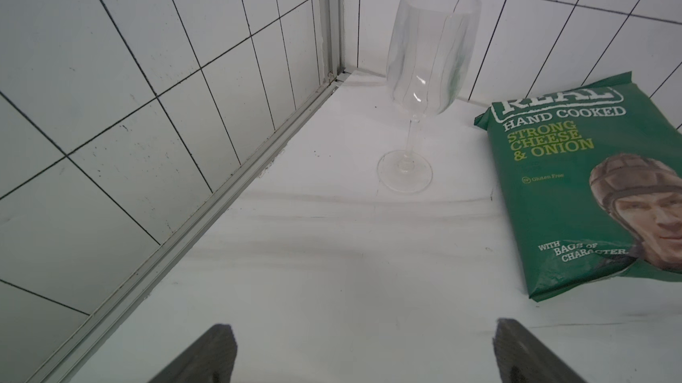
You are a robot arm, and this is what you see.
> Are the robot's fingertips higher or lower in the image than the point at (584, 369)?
Higher.
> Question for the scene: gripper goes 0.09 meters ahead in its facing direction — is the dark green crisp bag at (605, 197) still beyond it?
Yes.
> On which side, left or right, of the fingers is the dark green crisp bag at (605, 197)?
Right.
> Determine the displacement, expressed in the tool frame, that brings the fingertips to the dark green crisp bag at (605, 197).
Right: 0.233 meters, down: 0.037 meters and forward: 0.150 meters.
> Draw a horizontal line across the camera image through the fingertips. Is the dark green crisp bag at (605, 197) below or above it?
Above.
